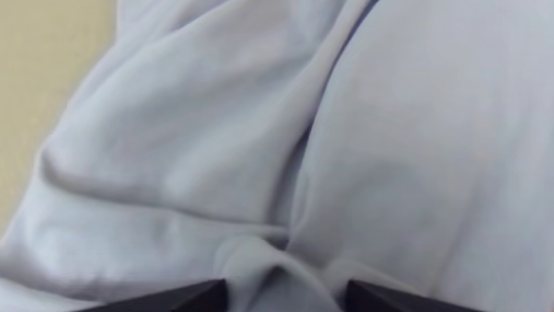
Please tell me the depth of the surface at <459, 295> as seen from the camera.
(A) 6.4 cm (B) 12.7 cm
(B) 12.7 cm
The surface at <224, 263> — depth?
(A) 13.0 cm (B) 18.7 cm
(A) 13.0 cm
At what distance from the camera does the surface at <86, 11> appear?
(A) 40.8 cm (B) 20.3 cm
(B) 20.3 cm
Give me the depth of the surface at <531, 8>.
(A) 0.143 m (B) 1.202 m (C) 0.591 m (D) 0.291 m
(A) 0.143 m
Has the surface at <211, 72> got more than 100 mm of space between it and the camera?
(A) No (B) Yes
(B) Yes
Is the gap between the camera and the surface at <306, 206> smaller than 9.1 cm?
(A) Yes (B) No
(B) No
